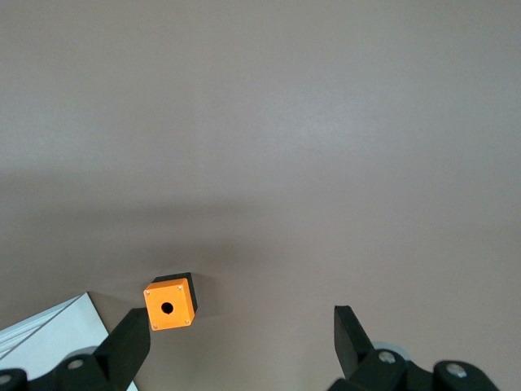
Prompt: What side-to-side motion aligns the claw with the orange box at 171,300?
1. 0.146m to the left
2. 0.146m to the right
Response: 1.

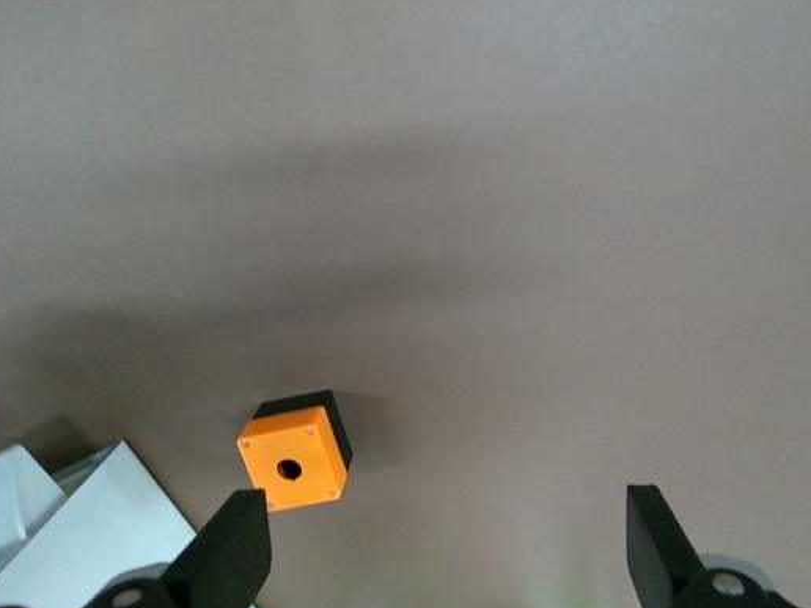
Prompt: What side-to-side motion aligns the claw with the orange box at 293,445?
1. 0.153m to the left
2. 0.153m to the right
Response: 1.

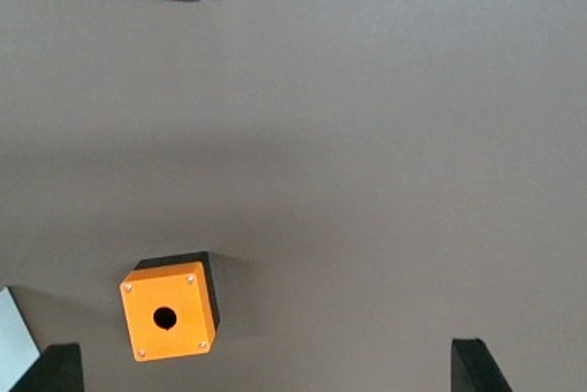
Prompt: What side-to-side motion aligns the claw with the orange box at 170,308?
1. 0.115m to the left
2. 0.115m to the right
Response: 1.

